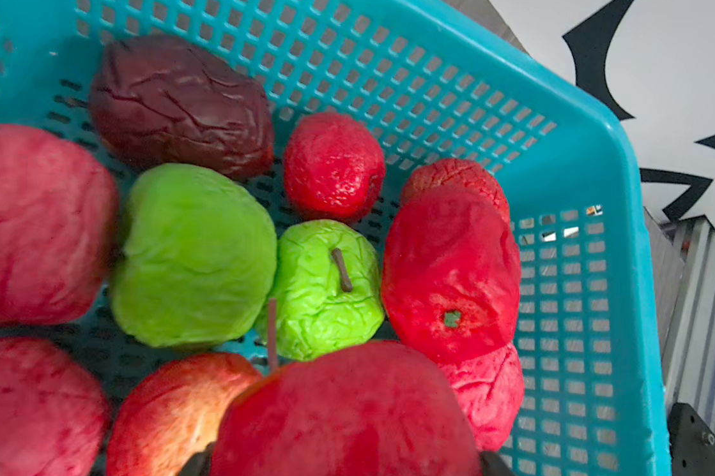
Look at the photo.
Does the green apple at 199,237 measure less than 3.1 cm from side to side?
Nope
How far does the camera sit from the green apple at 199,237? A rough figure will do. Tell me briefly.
Roughly 16 cm.
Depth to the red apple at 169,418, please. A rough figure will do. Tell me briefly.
The red apple at 169,418 sits about 15 cm away.
